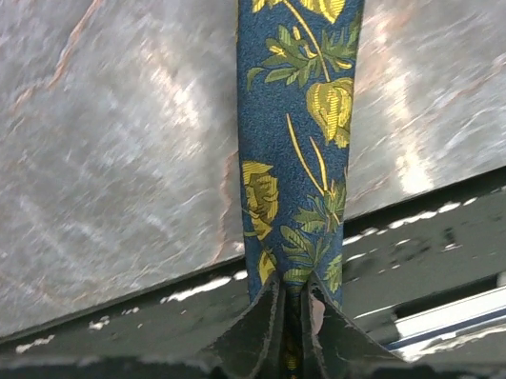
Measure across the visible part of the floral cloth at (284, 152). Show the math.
Real span ≈ 3.6 cm
Edges: (239, 152), (348, 152)
Apparent span = 348 - 239 = 109 px
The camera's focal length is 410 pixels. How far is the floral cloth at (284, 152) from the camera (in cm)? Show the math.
Depth = focal length × real span / apparent span = 410 × 3.6 / 109 = 13.5 cm
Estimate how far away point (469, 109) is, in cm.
14.7
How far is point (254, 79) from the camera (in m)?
0.127
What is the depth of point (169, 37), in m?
0.130
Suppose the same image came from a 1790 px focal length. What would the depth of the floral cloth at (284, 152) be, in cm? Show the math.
Depth = focal length × real span / apparent span = 1790 × 3.6 / 109 = 59.1 cm
